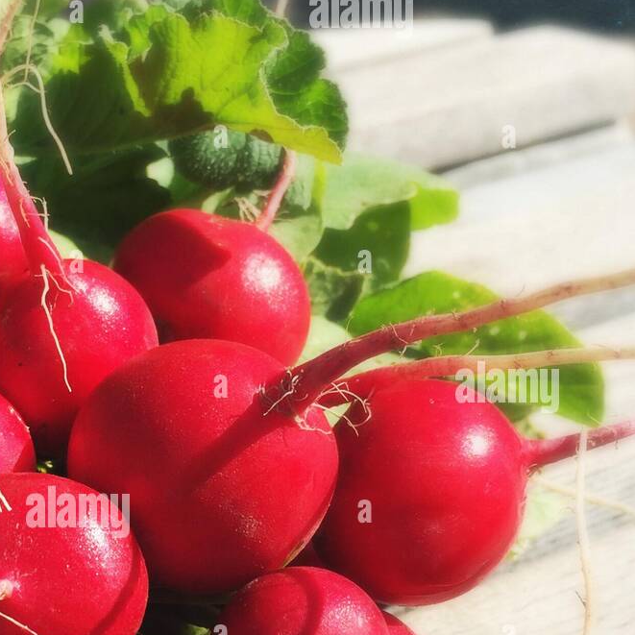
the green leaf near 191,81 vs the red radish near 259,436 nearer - The red radish
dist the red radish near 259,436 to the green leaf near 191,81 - 0.07 m
